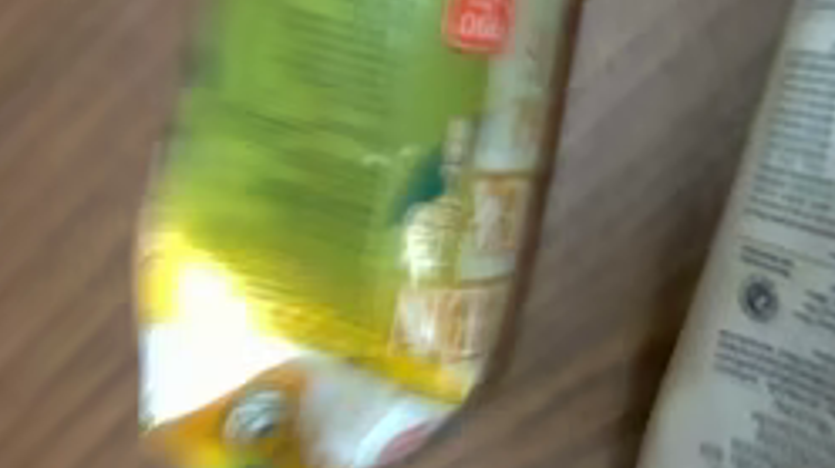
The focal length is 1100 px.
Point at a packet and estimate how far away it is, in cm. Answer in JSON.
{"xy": [338, 227], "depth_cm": 17.9}
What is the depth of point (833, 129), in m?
0.170
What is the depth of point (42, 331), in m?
0.236
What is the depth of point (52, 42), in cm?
23.1
